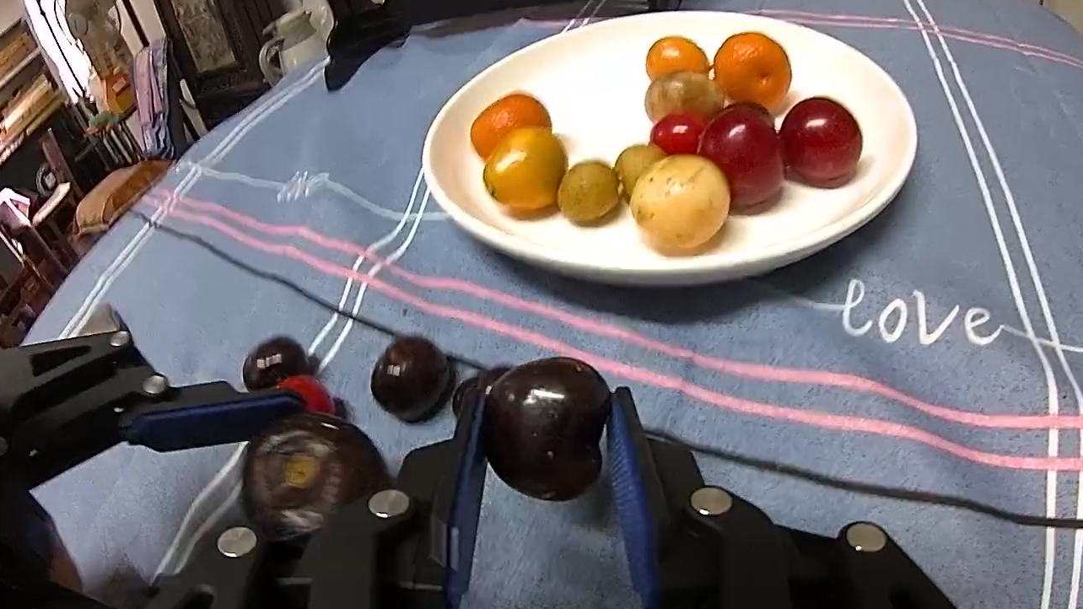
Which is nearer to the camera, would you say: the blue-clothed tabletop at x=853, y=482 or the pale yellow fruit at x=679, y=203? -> The blue-clothed tabletop.
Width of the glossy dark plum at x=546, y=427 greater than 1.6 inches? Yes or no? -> No.
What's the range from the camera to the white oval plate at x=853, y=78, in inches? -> About 9.6 inches.
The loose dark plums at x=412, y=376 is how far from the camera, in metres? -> About 0.178 metres.
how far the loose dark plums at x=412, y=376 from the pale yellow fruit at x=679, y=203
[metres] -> About 0.115 metres.
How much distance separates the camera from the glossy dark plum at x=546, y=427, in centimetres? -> About 10.6 centimetres.
